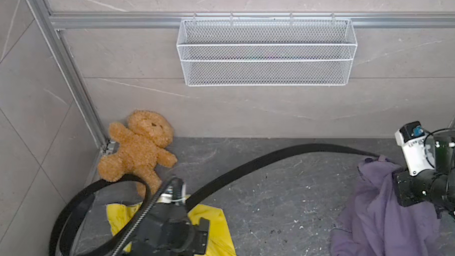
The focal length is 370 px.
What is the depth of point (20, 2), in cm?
85.5
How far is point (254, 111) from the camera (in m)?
1.18
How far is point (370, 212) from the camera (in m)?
0.79
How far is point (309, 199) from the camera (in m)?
1.07
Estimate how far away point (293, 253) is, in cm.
97.2
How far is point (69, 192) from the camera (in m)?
1.04
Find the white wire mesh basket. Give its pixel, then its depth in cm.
(202, 52), 91.0 cm
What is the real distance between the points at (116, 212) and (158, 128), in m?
0.30
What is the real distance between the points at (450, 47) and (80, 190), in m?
1.11
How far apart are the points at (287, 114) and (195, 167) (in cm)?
33.9
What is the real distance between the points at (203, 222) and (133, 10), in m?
0.59
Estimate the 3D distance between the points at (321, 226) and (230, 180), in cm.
28.7
